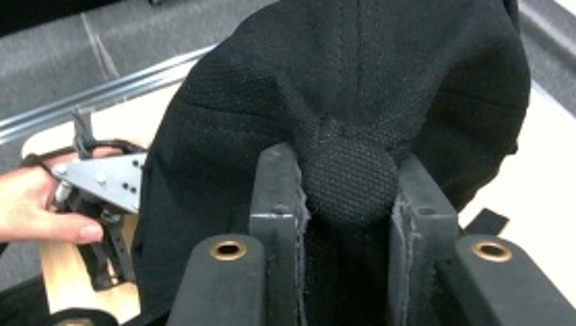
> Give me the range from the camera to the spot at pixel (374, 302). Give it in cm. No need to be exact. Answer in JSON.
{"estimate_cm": 10}
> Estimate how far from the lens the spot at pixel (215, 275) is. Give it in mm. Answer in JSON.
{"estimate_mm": 67}
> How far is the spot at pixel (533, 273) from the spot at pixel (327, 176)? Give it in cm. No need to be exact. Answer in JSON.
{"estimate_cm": 4}
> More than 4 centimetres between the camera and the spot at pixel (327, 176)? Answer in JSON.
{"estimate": true}
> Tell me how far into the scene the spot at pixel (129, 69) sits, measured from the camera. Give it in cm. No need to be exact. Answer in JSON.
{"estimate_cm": 143}
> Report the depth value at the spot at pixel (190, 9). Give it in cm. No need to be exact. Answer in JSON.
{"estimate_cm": 159}
